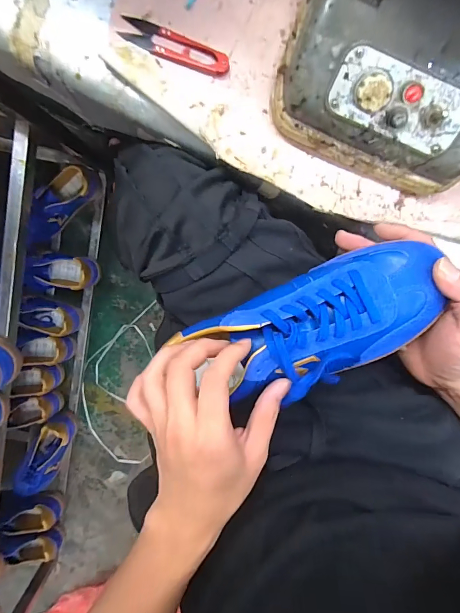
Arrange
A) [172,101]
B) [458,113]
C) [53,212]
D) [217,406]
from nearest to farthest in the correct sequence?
[217,406]
[458,113]
[172,101]
[53,212]

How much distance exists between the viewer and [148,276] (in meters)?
0.392

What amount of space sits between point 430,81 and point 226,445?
30.9 centimetres

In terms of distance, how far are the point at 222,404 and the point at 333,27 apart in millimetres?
295

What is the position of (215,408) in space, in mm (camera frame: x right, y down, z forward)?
(-10, 72, 252)

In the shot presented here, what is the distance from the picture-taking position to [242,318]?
28.3 cm

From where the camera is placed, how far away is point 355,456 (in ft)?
1.118

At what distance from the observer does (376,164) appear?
0.321 m

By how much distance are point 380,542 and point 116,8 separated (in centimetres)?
49.5

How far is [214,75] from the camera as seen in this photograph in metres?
0.324

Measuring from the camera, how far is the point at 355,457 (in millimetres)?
343

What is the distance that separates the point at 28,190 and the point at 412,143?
1.790ft

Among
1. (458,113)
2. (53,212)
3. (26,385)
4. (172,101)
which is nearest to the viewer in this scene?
(458,113)

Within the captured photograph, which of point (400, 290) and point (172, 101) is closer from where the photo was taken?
point (400, 290)

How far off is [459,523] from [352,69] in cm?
36.4

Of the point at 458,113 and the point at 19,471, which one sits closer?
the point at 458,113

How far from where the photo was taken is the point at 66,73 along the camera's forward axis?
0.335 meters

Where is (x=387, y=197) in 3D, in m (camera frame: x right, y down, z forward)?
(0.154, -0.107, 0.349)

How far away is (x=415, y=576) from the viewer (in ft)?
0.772

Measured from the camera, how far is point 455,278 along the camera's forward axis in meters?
0.259

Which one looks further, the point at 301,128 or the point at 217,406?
the point at 301,128

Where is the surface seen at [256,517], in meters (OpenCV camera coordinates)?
(0.024, 0.190, 0.321)

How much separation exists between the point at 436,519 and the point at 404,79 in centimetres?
34.2
